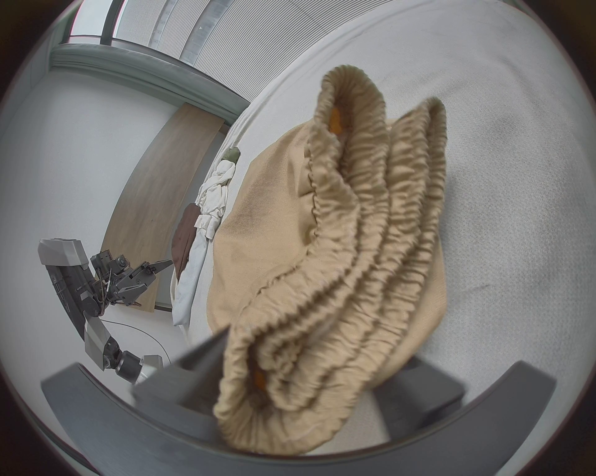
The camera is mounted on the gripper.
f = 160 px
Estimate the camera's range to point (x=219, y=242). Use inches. 6.8in.
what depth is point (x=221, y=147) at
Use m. 0.952m.
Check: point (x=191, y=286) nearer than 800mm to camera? Yes.
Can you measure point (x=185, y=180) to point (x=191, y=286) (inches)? 32.9in.
